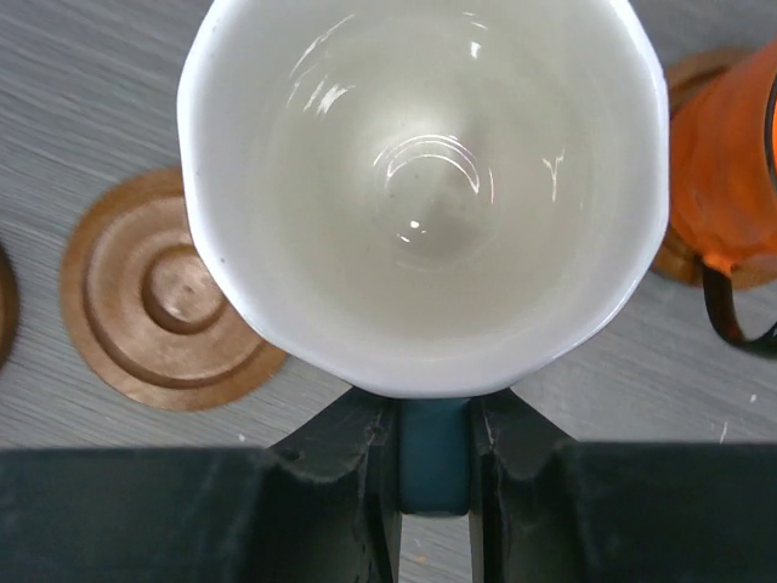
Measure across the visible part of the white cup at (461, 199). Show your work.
Physical size ≈ 7.9 cm
Endpoints: (186, 199), (667, 199)
Size in pixels = 667 - 186 = 481 px
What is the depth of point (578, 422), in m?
0.255
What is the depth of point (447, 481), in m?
0.098
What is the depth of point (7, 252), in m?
0.241
